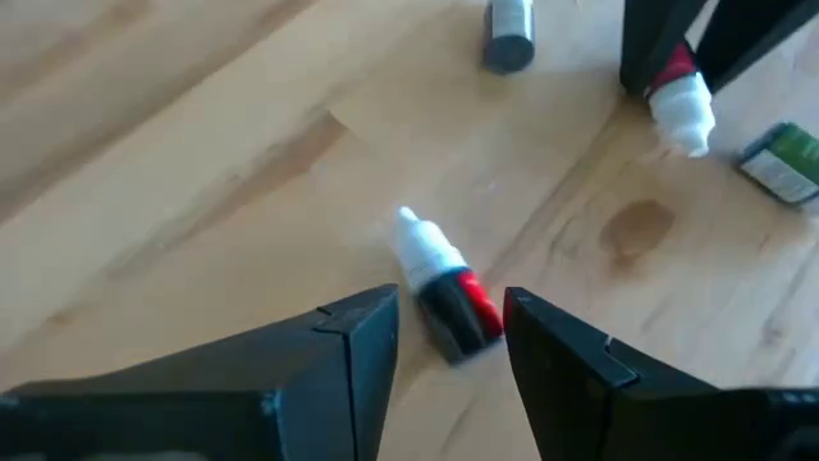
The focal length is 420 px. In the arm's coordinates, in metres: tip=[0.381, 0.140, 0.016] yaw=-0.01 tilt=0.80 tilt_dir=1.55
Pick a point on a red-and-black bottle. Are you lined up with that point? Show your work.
Red-and-black bottle: pixel (451, 293)
Going straight down, the gripper lands at: (451, 318)
Gap right in the picture ≈ 0.000 m
Gap up in the picture ≈ 0.007 m
Picture right, in the arm's axes = (cos(yaw), sin(yaw)) = (cos(-0.01), sin(-0.01)) = (1.000, -0.010)
Picture up, in the arm's axes = (-sin(yaw), cos(yaw)) = (0.010, 1.000)
Move = gap right × picture right + gap up × picture up = 0.000 × (1.000, -0.010) + 0.007 × (0.010, 1.000) = (0.000, 0.007) m
Target = tip + move = (0.381, 0.140) + (0.000, 0.007) = (0.381, 0.147) m
Distance to move = √(0.000² + 0.007²) = 0.007 m
Lined up (within 0.02 m)? 0.007 < 0.02, so yes
